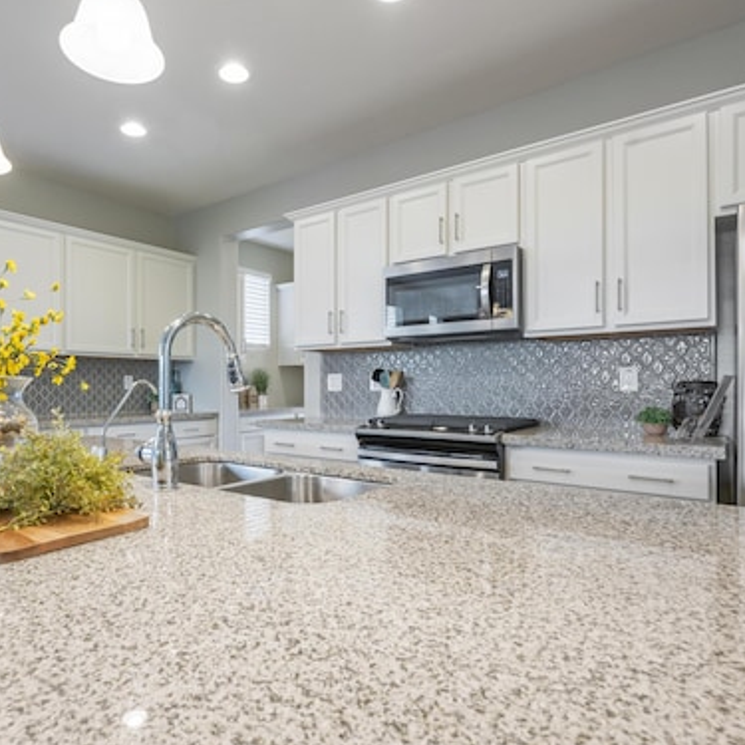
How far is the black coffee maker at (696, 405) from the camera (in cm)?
258.2
